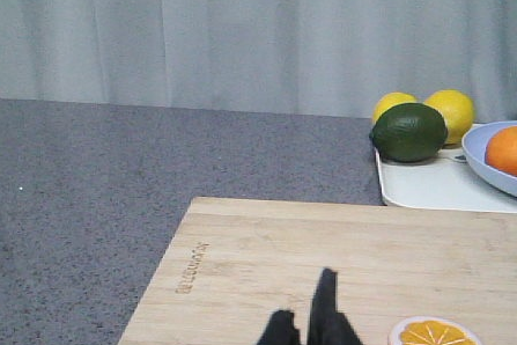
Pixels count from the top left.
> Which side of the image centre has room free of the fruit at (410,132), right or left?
Left
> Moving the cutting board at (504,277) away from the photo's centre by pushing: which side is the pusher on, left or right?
Left
